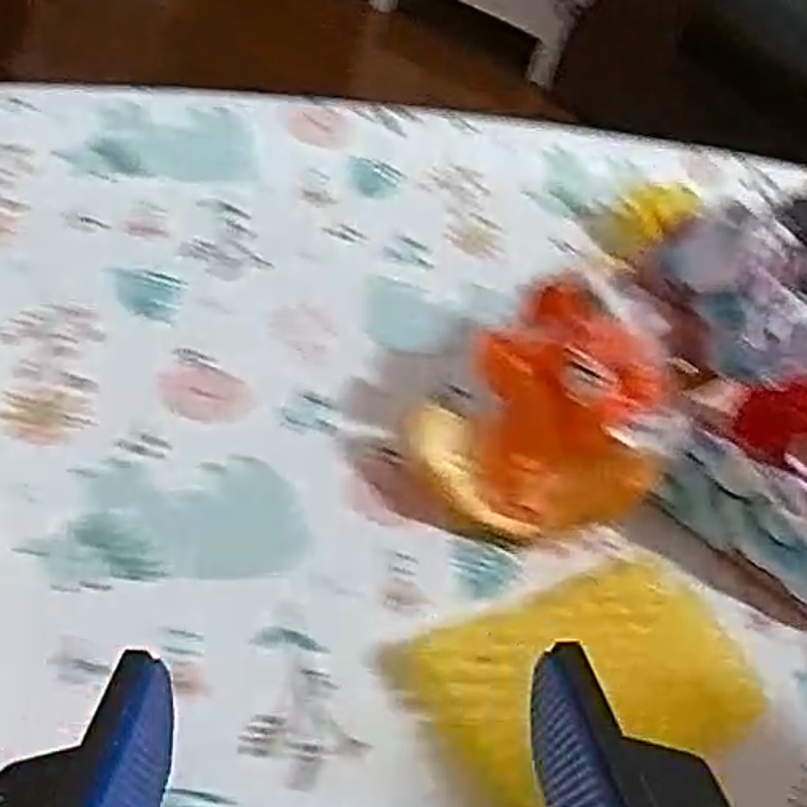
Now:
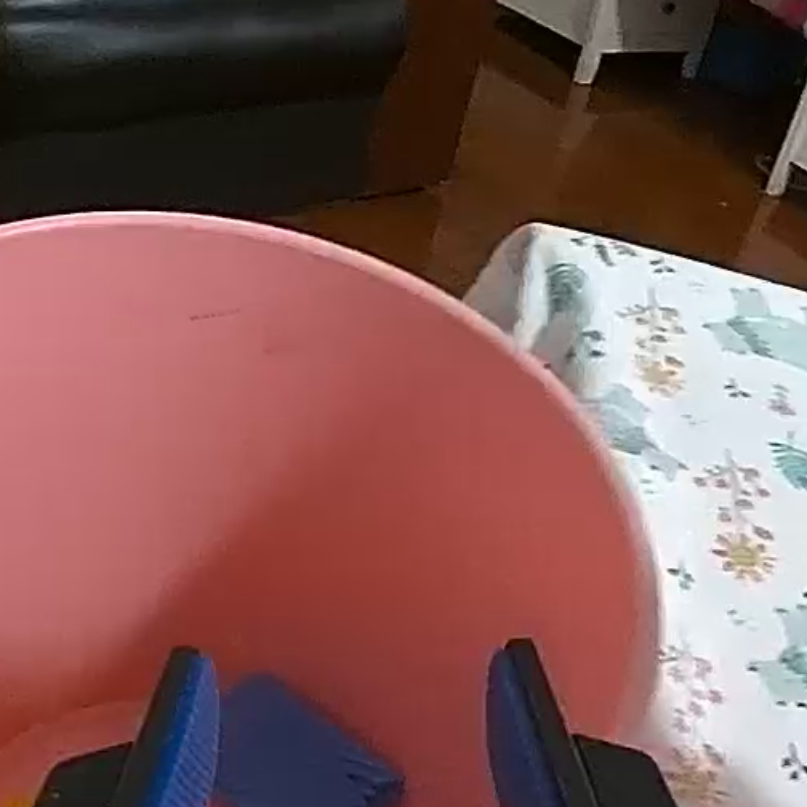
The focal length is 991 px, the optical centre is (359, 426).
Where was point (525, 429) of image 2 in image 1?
out of view
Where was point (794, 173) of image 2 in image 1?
out of view
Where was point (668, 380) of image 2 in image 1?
out of view
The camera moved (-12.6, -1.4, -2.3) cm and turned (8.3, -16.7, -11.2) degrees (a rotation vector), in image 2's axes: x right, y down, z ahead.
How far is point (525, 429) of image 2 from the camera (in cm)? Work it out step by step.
Match in image 1: out of view, so can't triangulate
Estimated depth ≈ 26.8 cm
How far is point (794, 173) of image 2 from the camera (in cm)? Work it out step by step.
Match in image 1: out of view, so can't triangulate
Estimated depth ≈ 185.6 cm
